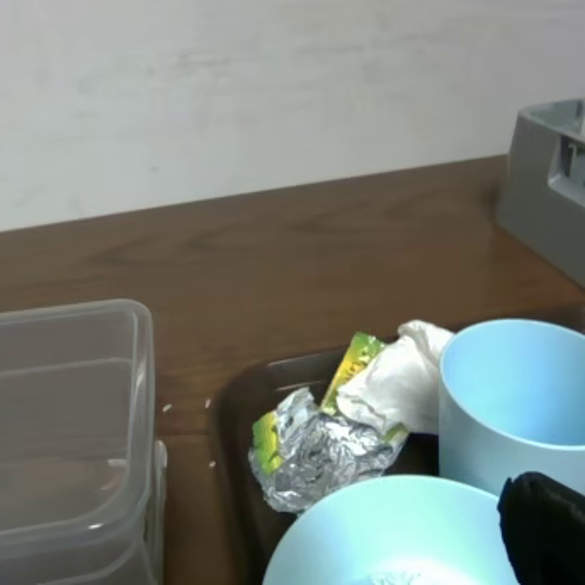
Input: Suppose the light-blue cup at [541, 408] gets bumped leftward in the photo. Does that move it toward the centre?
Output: yes
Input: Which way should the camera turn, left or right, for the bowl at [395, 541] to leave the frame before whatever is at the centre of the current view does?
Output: left
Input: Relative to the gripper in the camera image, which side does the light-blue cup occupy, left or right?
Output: right
